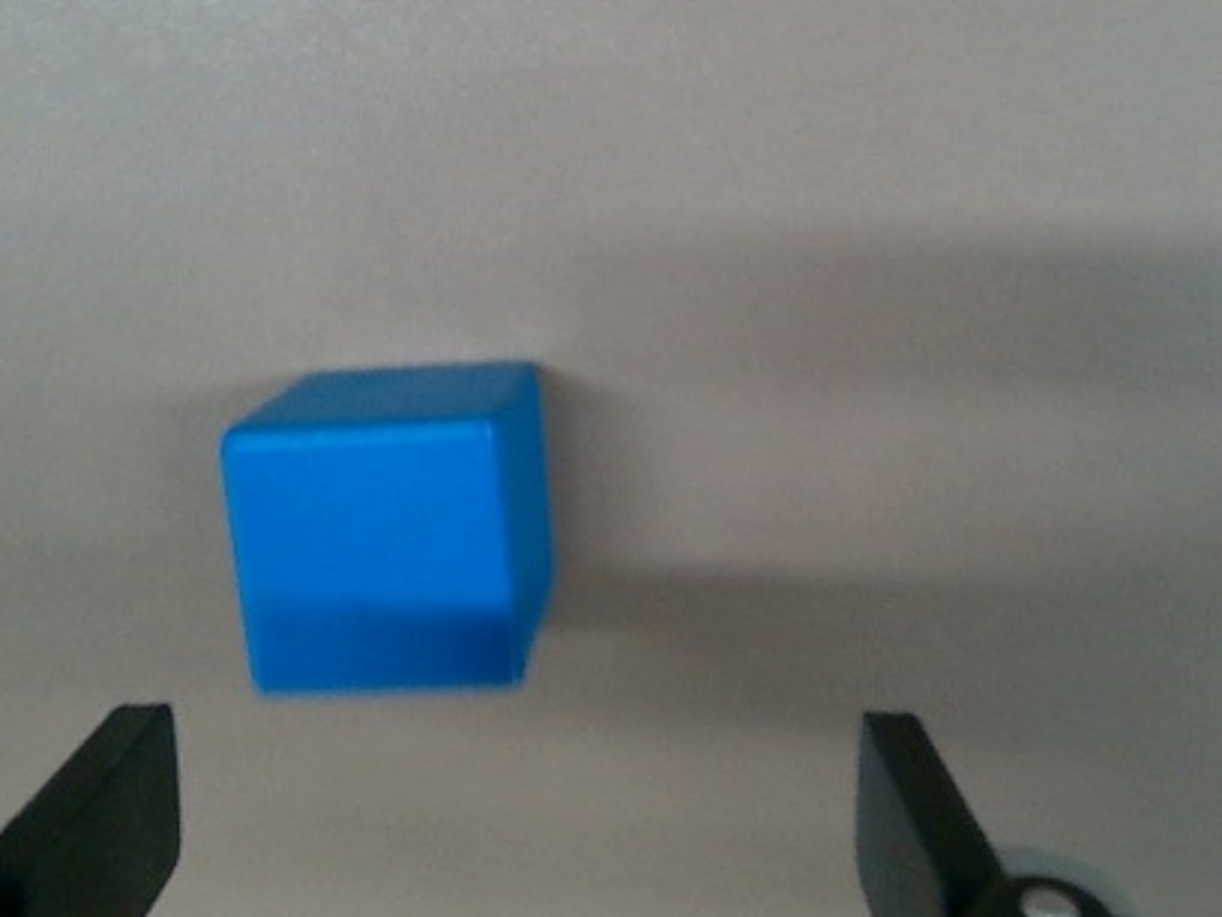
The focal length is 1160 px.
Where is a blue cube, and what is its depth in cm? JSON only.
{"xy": [390, 525], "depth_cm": 20.4}
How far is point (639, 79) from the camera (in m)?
0.231
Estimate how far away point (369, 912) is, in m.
0.268
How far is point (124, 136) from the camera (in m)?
0.240
